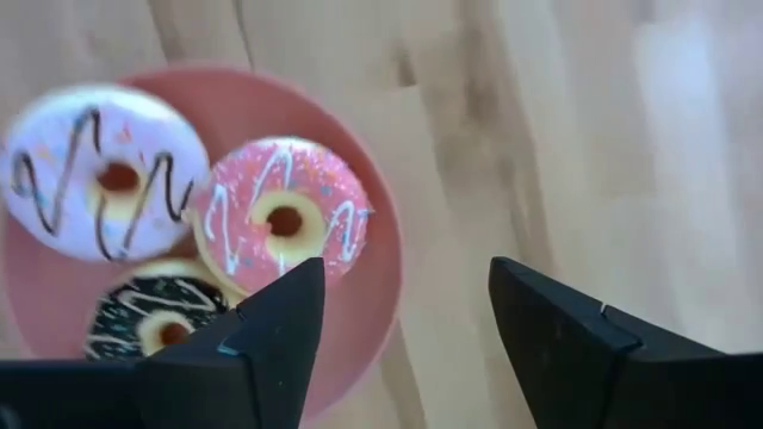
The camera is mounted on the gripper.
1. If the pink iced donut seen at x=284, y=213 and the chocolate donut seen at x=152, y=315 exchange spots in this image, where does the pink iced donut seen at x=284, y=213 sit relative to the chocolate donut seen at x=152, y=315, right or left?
Left.
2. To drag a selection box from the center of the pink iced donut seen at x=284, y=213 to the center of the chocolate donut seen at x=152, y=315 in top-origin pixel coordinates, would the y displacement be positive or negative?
Positive.
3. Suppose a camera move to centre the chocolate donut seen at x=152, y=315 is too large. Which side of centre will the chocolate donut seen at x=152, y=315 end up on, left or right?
Right.
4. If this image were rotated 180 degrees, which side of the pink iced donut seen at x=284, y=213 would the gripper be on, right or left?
Left.
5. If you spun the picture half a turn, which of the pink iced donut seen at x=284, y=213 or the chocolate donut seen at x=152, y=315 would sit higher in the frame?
The chocolate donut.
